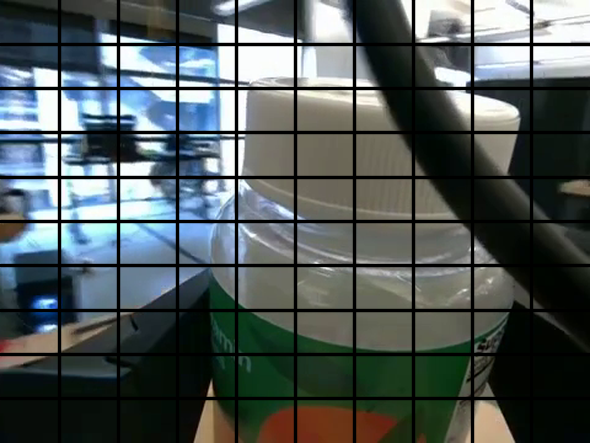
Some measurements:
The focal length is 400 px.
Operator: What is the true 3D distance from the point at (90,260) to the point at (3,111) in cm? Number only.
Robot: 180
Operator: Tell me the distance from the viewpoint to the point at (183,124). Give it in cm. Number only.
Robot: 475
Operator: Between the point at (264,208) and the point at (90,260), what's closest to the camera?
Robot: point at (264,208)
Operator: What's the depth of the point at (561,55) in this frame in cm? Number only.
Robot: 402
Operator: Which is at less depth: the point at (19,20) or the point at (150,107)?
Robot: point at (19,20)
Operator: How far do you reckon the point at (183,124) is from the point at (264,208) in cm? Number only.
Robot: 499
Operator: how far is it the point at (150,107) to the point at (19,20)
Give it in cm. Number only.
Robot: 134
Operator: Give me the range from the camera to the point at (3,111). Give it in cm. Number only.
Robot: 379
